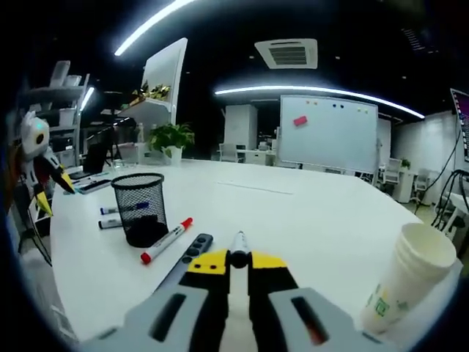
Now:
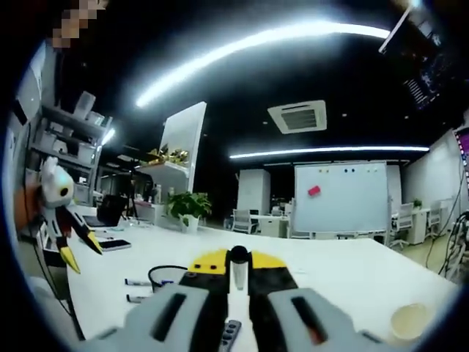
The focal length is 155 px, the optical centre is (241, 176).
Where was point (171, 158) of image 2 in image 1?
[152, 94]
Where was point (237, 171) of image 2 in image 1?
[223, 106]
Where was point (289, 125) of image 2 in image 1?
[277, 61]
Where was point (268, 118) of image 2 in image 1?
[255, 52]
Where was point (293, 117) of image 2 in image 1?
[282, 53]
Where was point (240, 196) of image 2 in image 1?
[227, 131]
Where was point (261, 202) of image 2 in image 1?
[248, 138]
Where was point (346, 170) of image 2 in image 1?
[334, 105]
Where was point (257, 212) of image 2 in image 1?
[244, 147]
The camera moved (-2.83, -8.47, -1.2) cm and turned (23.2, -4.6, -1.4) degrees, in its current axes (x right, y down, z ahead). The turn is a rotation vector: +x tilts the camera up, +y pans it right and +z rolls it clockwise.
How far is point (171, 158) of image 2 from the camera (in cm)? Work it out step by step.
Same point in image 1: (152, 94)
Lens distortion: too large to triangulate
Depth by eye ≈ 131.6 cm
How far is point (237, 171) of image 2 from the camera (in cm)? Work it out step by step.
Same point in image 1: (223, 106)
Lens distortion: too large to triangulate
Depth by eye ≈ 656.7 cm
